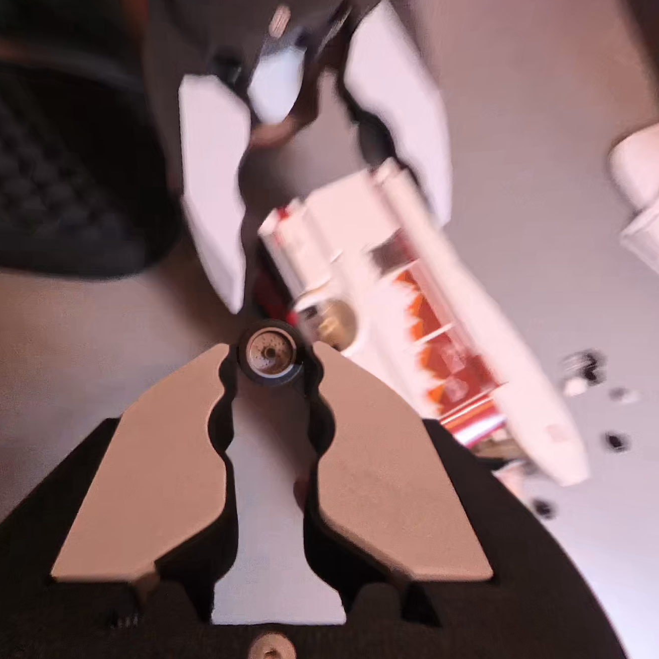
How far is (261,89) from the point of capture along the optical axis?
0.644ft

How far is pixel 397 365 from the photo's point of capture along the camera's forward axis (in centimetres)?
16.9

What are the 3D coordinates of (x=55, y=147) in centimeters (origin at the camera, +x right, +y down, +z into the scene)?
(-15.5, -10.1, 22.1)

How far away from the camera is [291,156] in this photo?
0.283m

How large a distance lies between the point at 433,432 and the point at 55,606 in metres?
0.077

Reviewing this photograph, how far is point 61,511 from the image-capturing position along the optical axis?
62 millimetres

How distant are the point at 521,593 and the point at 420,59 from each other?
0.202 meters

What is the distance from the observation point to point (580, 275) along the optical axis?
309 mm

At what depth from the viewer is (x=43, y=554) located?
0.181 ft

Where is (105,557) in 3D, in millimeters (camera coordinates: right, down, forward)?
(-36, 37, 56)

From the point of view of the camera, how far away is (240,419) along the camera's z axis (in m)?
0.214

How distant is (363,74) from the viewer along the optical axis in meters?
0.188

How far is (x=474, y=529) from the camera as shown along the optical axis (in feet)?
0.230

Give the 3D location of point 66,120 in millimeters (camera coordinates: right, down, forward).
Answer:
(-153, -119, 229)
